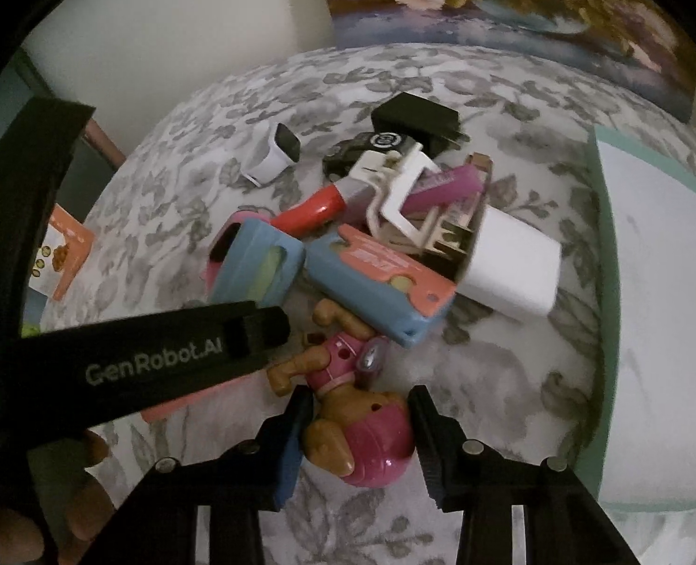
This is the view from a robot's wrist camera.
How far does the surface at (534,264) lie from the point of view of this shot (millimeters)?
approximately 103 millimeters
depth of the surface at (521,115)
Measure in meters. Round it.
approximately 0.18 meters
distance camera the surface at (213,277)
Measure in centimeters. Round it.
approximately 16 centimeters
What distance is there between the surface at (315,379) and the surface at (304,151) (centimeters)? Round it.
approximately 19 centimeters
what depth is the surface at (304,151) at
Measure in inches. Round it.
approximately 9 inches
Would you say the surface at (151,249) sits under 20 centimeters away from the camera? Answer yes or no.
no
